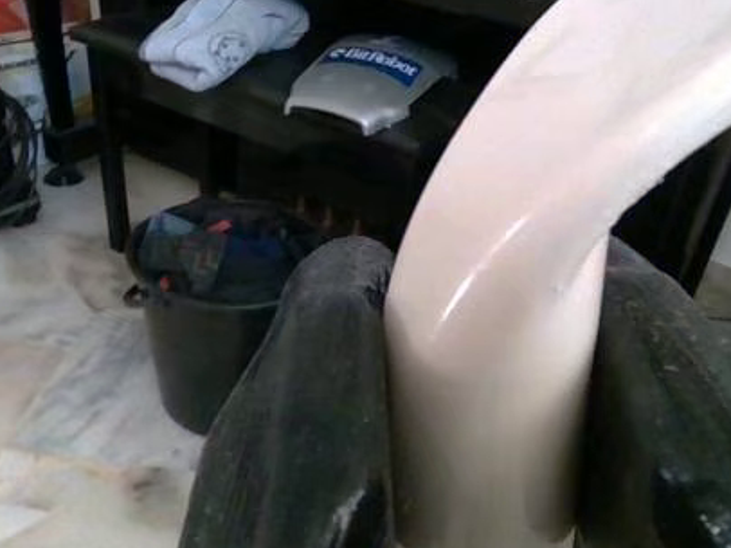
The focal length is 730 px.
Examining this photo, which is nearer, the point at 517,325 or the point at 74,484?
the point at 517,325

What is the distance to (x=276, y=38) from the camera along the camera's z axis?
3.663 feet

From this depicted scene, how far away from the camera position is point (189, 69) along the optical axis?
40.96 inches

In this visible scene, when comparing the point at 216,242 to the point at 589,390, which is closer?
the point at 589,390

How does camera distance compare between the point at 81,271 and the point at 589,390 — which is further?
the point at 81,271

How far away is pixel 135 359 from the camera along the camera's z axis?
1.208 m

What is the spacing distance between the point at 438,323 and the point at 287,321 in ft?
0.053

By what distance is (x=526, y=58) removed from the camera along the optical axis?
68 mm

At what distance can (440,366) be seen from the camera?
0.065 meters

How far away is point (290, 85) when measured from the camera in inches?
40.64

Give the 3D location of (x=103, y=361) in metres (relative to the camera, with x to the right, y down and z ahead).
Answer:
(-0.426, 0.140, 1.197)

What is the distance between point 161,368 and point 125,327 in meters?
0.255

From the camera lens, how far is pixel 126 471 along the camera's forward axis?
1025 millimetres

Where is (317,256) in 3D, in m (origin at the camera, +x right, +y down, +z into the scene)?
(-0.005, -0.002, 0.084)

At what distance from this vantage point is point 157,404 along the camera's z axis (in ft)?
3.711

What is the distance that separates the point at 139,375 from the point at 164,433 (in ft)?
0.441

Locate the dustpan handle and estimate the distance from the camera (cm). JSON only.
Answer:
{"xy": [542, 260], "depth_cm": 5.9}

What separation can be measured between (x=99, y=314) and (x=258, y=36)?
0.565 metres
